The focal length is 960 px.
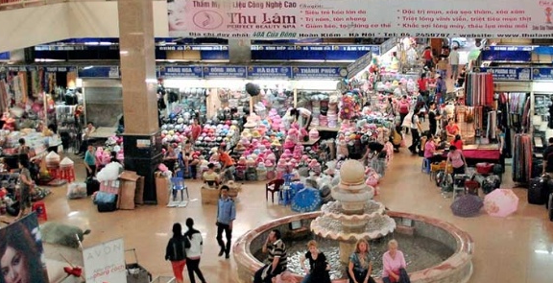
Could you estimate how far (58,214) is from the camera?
1993cm

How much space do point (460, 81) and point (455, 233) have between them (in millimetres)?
14168

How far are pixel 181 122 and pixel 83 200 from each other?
4753 millimetres

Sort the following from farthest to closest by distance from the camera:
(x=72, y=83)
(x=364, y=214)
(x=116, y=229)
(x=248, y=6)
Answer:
(x=72, y=83) > (x=248, y=6) > (x=116, y=229) > (x=364, y=214)

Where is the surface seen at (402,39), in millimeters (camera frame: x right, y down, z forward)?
(4384, -3533, 33114)

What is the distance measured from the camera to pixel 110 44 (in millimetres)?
28945

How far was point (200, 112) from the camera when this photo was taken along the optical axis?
84.0 ft

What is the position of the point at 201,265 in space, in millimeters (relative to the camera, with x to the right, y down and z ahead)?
(-1252, 2060, 16025)

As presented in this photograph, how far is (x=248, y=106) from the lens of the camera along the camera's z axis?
2526cm

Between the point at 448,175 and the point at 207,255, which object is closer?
the point at 207,255

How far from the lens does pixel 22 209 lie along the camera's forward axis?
20.2 meters

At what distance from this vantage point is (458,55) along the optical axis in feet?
101

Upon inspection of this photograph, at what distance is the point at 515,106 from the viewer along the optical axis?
22877 mm

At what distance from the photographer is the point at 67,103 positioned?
26.8 m

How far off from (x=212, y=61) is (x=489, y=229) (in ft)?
38.6

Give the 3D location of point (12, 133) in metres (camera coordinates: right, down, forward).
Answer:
(-6.55, -0.19, 23.94)

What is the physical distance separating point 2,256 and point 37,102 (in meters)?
15.3

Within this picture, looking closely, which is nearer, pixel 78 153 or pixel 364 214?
pixel 364 214

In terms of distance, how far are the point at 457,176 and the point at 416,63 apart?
13.7 m

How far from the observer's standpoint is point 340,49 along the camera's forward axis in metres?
27.2

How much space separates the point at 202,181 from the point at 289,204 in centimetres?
318

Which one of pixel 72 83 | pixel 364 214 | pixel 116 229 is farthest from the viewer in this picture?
pixel 72 83
